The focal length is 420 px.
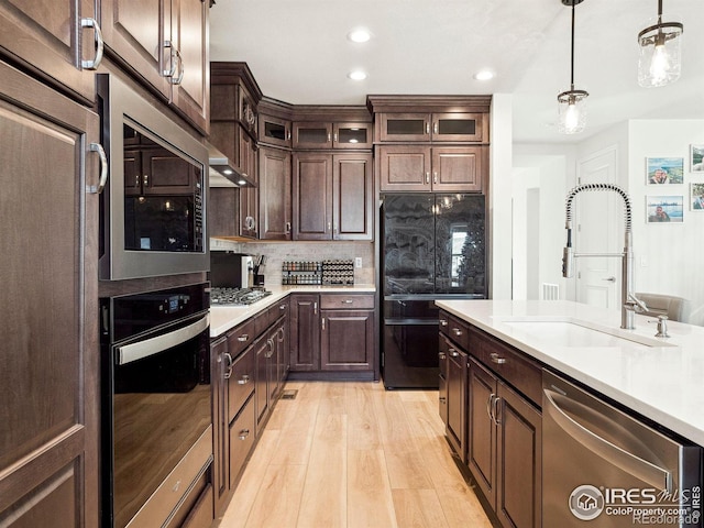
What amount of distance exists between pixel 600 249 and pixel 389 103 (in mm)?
3166

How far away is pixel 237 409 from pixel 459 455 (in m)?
1.22

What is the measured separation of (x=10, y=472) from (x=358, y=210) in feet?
11.9

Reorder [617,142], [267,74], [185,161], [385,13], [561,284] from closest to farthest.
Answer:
1. [185,161]
2. [385,13]
3. [267,74]
4. [617,142]
5. [561,284]

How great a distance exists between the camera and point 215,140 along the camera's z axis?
3248 mm

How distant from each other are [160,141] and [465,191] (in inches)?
125

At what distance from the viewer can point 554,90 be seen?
3.77m

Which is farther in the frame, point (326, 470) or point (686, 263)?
point (686, 263)

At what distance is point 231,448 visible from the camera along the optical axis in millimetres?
1920

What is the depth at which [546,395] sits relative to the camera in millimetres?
1257

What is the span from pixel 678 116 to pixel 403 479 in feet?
15.6

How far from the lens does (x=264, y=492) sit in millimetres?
2092

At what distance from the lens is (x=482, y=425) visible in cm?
187

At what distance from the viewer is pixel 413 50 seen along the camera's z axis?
2955 millimetres

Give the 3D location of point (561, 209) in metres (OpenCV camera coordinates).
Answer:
(2.88, -0.75, 5.83)

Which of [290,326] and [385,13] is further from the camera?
[290,326]

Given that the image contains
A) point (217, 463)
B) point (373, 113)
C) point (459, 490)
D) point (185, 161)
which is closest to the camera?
point (185, 161)

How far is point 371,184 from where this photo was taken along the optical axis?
4.11m

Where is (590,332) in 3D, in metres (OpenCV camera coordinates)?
(1.01, 0.29, 1.79)

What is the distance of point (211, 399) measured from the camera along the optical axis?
1.62m

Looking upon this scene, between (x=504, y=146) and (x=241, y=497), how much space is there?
3362 mm

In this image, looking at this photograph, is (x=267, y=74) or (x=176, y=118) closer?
(x=176, y=118)

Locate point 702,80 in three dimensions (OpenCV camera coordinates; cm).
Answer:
(299, -156, 361)
